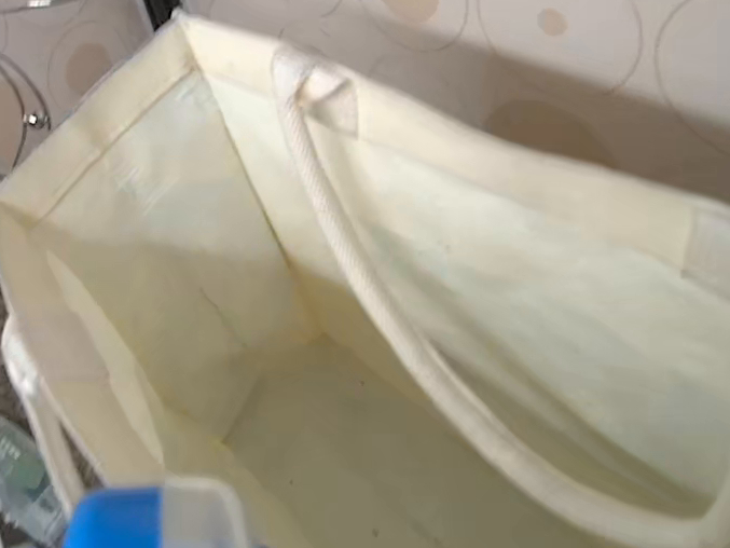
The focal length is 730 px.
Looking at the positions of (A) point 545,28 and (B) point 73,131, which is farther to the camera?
(A) point 545,28

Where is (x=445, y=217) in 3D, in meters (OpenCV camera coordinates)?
(0.032, -0.024, 0.336)

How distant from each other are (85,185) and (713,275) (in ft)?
0.877

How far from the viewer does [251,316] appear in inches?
20.29

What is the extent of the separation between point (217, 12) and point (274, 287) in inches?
13.56

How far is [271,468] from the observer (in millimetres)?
538

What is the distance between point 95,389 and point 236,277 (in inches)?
8.02

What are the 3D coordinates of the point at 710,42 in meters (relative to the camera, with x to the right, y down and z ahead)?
(0.169, -0.114, 0.424)

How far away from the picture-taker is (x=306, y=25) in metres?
0.635

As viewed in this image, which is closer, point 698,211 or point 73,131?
point 698,211

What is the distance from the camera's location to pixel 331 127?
0.327 meters

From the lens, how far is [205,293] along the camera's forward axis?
46.5 cm

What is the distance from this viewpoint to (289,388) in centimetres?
57.4

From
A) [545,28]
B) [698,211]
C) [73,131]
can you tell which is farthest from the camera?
[545,28]

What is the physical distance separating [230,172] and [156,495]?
0.369 meters

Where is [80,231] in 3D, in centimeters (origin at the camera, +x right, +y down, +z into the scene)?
(-15.1, -2.0, 36.4)

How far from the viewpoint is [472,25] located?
0.516 metres

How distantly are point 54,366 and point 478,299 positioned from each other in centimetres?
20.3

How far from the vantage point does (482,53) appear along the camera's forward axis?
1.735 feet

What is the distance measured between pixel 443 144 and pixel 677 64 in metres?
0.200

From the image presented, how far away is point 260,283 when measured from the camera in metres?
0.499

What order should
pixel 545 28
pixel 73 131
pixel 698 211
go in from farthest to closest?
pixel 545 28, pixel 73 131, pixel 698 211
